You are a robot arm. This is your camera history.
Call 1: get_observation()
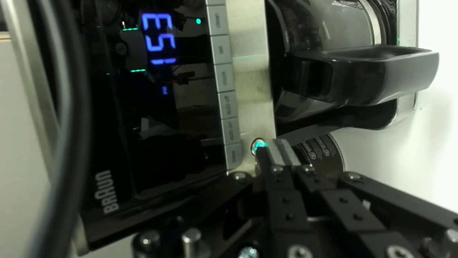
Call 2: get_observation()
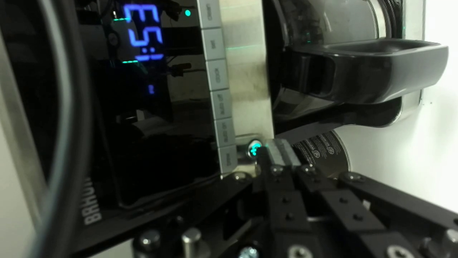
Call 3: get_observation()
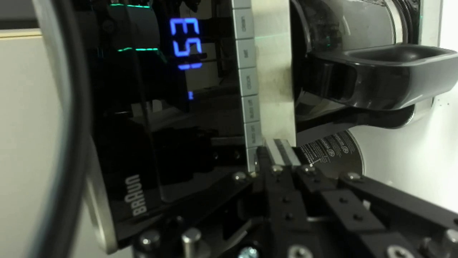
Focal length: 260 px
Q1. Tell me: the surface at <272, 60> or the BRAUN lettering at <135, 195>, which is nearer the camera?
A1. BRAUN lettering at <135, 195>

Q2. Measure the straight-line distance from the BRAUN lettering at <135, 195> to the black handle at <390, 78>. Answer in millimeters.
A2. 163

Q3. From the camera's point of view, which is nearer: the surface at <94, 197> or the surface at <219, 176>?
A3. surface at <94, 197>

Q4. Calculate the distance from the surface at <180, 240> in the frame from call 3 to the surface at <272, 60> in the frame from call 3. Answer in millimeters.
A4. 123

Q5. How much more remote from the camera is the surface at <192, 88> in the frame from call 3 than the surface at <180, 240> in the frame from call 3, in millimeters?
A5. 59

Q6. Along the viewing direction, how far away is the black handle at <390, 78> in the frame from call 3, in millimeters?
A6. 162

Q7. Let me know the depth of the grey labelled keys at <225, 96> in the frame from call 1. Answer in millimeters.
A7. 160

